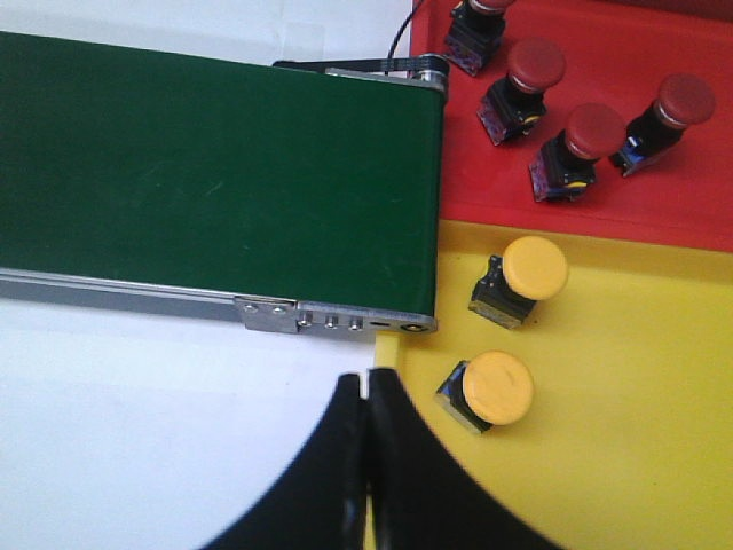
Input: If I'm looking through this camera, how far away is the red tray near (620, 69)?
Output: Approx. 18.4 inches.
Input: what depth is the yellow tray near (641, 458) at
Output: Approx. 14.2 inches.
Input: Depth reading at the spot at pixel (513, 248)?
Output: Approx. 12.7 inches.
